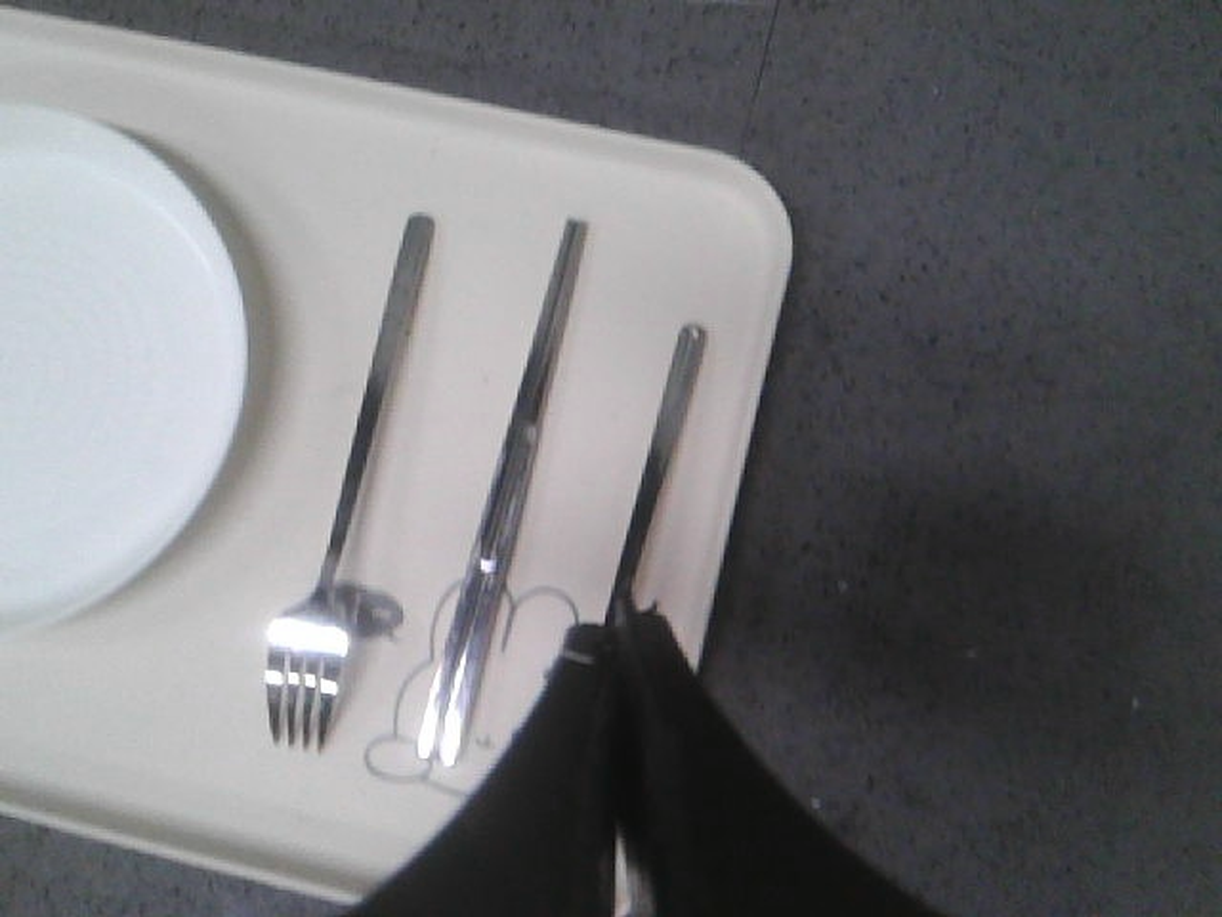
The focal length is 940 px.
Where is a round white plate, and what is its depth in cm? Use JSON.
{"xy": [121, 297], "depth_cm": 32.3}
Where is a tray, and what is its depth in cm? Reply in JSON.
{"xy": [134, 717], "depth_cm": 30.7}
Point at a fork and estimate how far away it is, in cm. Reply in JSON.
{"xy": [312, 635], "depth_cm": 30.9}
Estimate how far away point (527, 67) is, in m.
0.336
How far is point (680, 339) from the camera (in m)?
0.319
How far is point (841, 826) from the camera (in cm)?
29.8
